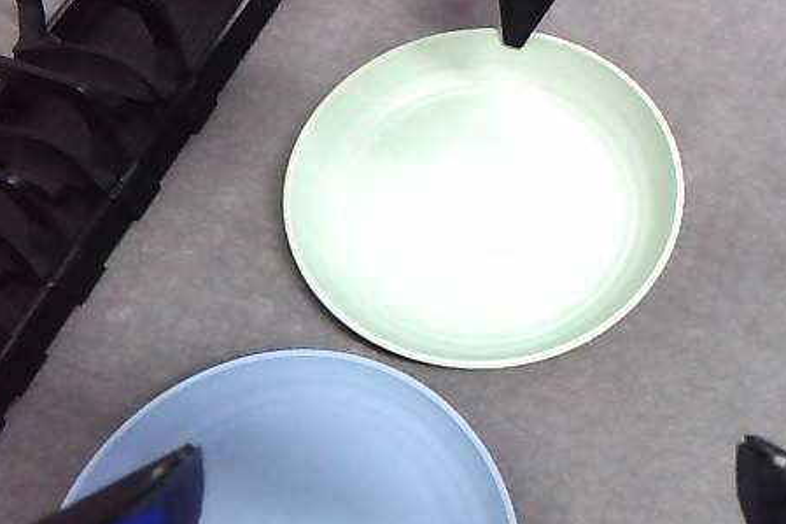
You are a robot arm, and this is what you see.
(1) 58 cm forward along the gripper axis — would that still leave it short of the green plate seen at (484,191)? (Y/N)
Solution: N
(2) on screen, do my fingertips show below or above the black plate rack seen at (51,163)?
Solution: below
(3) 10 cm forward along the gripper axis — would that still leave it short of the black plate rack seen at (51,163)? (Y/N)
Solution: Y
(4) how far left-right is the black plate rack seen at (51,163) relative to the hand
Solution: 219 mm left
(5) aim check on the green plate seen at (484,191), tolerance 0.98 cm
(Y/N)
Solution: N
